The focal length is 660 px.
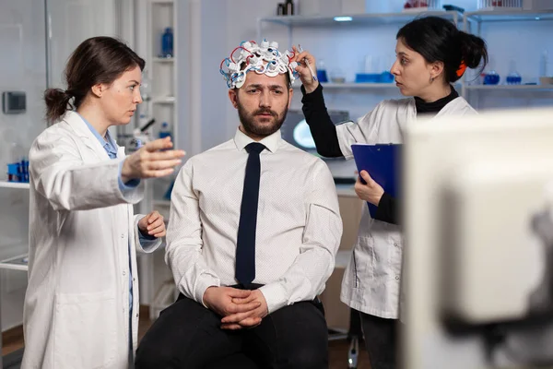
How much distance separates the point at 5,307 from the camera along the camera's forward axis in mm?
3377

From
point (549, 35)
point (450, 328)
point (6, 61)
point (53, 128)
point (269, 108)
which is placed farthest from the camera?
point (549, 35)

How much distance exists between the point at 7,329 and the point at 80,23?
1.69m

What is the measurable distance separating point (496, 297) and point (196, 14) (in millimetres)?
3733

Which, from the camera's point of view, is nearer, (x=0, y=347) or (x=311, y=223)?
(x=311, y=223)

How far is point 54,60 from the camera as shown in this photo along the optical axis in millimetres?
3477

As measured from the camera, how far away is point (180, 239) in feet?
6.74

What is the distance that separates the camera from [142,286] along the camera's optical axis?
4.14 metres

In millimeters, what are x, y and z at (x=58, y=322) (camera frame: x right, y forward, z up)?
(-574, 1732, -363)

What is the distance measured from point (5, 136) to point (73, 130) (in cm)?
158

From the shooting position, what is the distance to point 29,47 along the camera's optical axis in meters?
3.31

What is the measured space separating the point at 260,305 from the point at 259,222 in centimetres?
29

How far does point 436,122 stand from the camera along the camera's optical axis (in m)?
0.57

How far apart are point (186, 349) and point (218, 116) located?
9.16 feet

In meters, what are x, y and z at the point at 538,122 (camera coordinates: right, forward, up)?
(0.23, 0.58, 0.05)

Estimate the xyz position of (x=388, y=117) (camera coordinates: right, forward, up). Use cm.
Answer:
(36, 213, 22)

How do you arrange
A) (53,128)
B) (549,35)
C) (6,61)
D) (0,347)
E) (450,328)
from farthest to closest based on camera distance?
(549,35)
(6,61)
(0,347)
(53,128)
(450,328)

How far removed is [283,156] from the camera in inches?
84.7

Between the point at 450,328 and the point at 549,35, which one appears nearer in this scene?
the point at 450,328

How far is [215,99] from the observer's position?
4.33 m

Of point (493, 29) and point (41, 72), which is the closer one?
point (41, 72)

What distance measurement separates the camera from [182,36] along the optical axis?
3963mm

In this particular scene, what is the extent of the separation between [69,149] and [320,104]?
92cm
